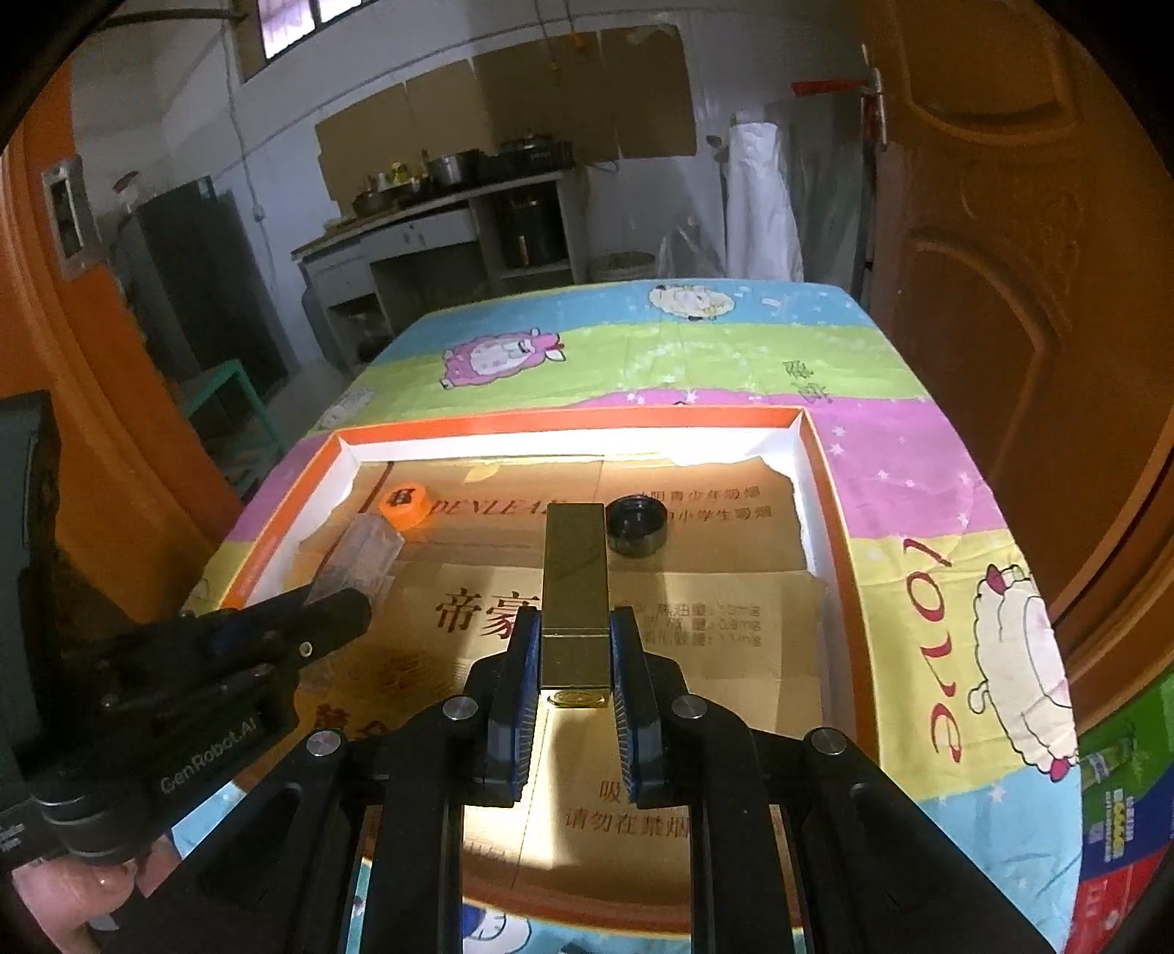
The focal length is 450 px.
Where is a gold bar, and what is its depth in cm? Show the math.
Position in the image: (577, 607)
Edge pixels: (542, 605), (609, 605)
Size in pixels = 609 - 542 = 67 px
Actual size ≈ 1.8 cm
Depth = focal length * actual size / size in pixels = 450 * 1.8 / 67 = 12.1 cm
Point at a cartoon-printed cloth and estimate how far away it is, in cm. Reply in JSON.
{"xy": [915, 534], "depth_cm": 18.6}
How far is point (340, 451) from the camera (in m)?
0.29
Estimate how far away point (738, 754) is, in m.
0.06
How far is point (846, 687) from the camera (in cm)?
13.1
